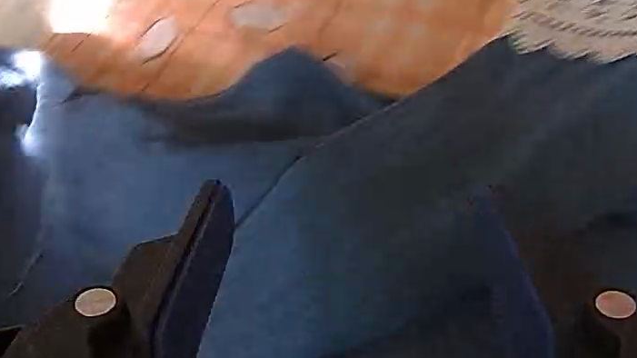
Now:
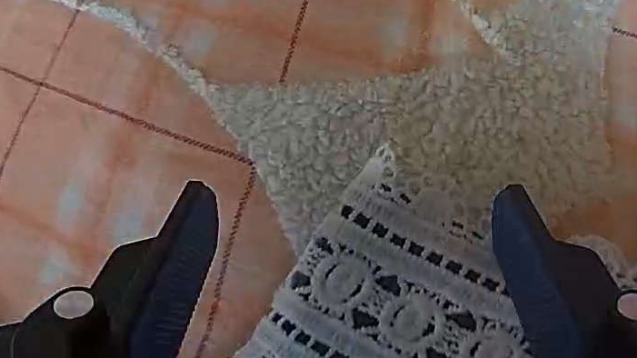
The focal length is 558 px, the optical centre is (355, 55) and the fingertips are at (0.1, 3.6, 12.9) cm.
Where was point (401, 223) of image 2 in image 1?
out of view
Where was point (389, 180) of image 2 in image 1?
out of view
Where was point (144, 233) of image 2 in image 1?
[437, 3]
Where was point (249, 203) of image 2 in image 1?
out of view
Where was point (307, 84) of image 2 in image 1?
out of view
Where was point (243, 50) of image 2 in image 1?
out of view
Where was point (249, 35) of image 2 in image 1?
out of view
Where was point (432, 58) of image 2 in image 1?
out of view
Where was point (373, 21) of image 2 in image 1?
out of view
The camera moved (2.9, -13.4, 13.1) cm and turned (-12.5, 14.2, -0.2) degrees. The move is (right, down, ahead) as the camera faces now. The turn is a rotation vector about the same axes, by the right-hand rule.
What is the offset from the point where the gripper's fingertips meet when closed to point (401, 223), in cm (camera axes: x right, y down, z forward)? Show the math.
In image 1: out of view, so can't triangulate
Estimated depth: about 12.4 cm
Right of the camera = (x - centre x) * depth / focal length = (401 - 355) * 12.4 / 558 = 1.0 cm
Down from the camera = (y - centre y) * depth / focal length = (223 - 55) * 12.4 / 558 = 3.7 cm
From the fingertips = (right, down, depth) - fingertips = (1.0, 3.7, 12.4) - (0.1, 3.6, 12.9) = (0.9, 0.1, -0.5) cm
If I closed now, would that point be between the fingertips? yes
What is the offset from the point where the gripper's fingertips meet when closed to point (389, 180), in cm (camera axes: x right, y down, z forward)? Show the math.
In image 1: out of view, so can't triangulate
Estimated depth: about 13.6 cm
Right of the camera = (x - centre x) * depth / focal length = (389 - 355) * 13.6 / 558 = 0.8 cm
Down from the camera = (y - centre y) * depth / focal length = (180 - 55) * 13.6 / 558 = 3.0 cm
From the fingertips = (right, down, depth) - fingertips = (0.8, 3.0, 13.6) - (0.1, 3.6, 12.9) = (0.7, -0.6, 0.7) cm
If I closed now, would that point be between the fingertips? maybe
